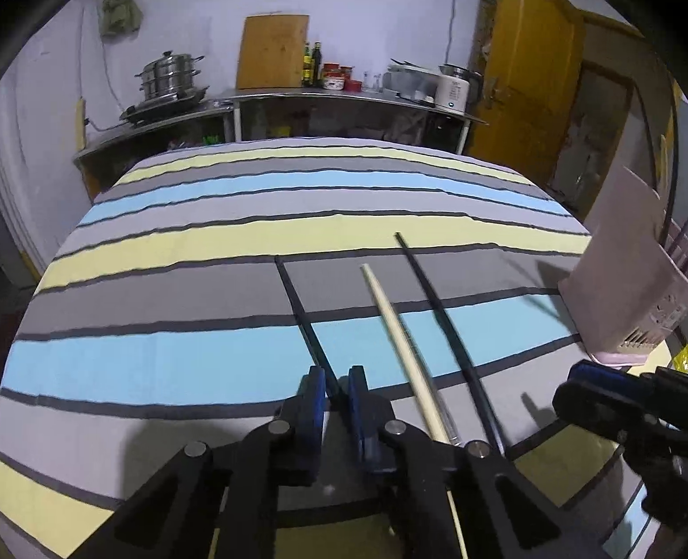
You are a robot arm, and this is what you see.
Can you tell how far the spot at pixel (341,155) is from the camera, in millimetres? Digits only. 345
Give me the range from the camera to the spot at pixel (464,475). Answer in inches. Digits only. 2.2
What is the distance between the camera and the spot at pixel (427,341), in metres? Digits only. 0.145
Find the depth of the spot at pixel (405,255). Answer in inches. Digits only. 7.7
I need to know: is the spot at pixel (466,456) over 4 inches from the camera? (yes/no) No.
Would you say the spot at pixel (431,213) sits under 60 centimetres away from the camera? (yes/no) Yes.
